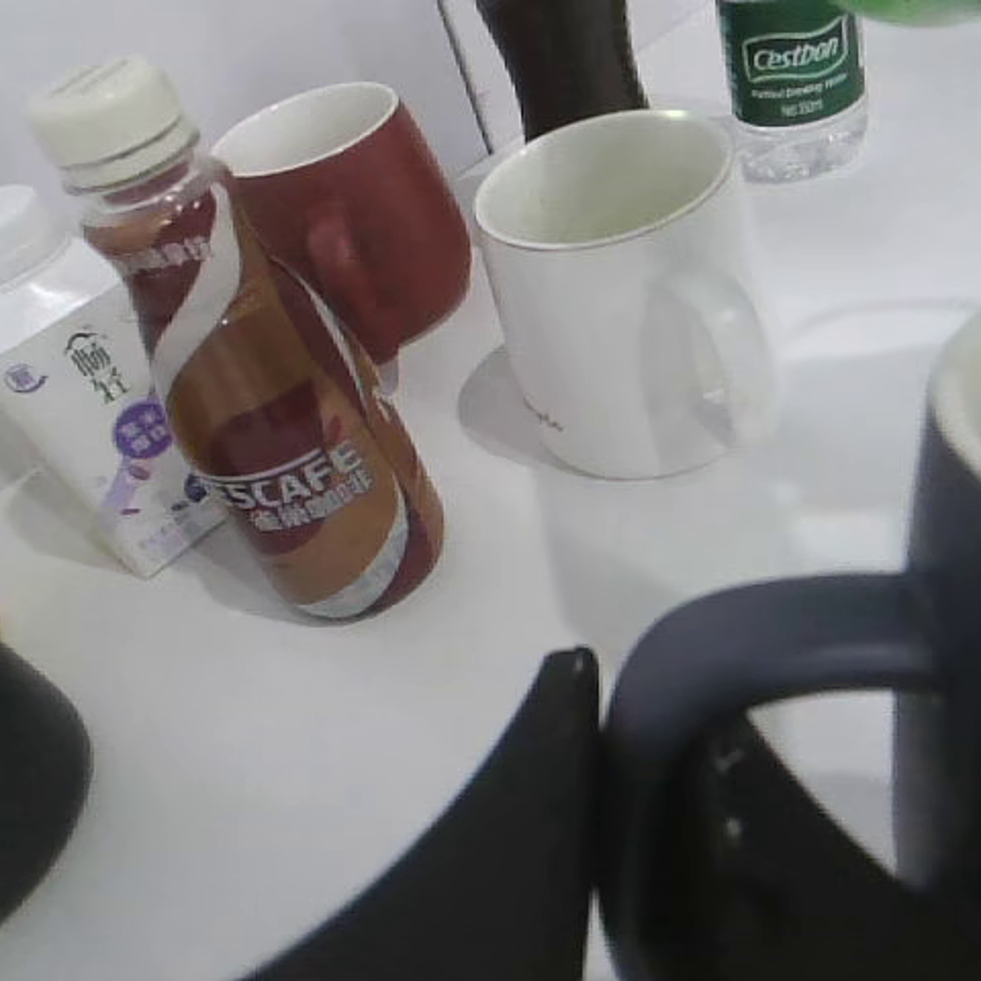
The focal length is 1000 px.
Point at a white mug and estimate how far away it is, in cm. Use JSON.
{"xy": [626, 287], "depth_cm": 27.7}
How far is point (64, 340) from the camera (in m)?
0.30
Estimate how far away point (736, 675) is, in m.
0.09
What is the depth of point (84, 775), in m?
0.28
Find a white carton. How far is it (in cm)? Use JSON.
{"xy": [74, 389], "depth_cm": 30.5}
